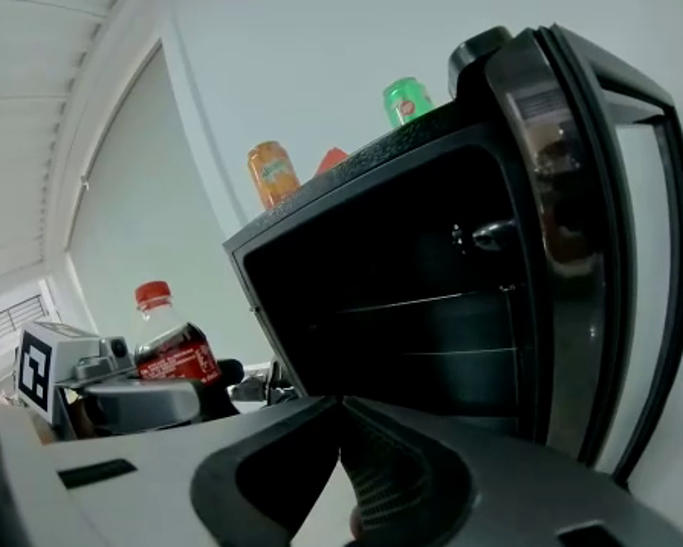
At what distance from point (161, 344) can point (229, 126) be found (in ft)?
2.648

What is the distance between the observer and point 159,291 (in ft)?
0.536

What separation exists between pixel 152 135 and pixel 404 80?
1.345 metres

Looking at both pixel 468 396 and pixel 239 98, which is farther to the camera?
pixel 239 98

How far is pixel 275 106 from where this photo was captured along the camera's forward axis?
60.0 cm

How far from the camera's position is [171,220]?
1008mm

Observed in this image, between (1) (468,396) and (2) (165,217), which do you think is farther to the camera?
(2) (165,217)

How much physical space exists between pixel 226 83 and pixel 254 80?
134mm

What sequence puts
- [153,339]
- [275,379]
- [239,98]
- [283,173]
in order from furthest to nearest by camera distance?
[275,379] > [239,98] > [283,173] > [153,339]

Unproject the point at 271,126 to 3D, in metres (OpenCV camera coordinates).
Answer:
(-0.212, -0.447, 0.623)

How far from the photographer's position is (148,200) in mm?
1052

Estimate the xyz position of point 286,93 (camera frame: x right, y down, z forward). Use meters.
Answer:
(-0.161, -0.526, 0.577)

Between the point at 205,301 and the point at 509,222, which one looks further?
the point at 205,301

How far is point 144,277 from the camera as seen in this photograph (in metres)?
1.290

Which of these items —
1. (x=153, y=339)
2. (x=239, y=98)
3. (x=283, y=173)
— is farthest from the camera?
(x=239, y=98)

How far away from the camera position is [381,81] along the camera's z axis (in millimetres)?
475

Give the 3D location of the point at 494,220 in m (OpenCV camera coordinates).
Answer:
(0.132, -0.047, 0.177)

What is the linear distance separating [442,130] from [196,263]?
46.03 inches

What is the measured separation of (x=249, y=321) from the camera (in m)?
1.008

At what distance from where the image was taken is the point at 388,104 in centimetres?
28.8

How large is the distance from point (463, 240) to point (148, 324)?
0.289m

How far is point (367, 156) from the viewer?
181mm

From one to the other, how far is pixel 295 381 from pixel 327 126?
610mm
